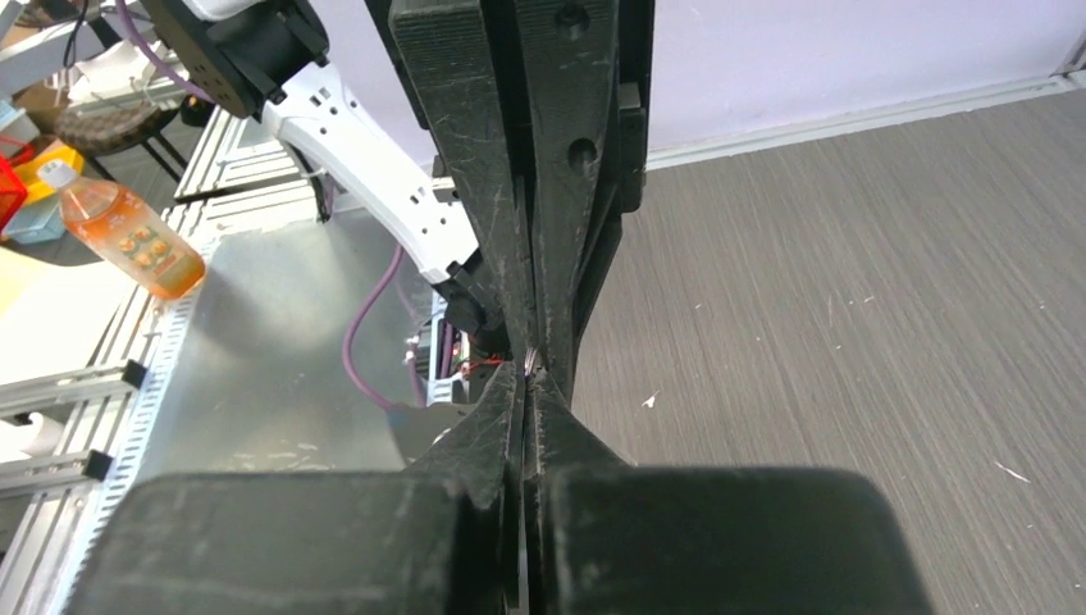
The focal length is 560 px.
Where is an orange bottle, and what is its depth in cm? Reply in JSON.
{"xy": [129, 236], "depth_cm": 65.5}
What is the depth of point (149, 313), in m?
0.746
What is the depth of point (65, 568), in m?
0.560
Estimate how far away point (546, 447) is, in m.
0.090
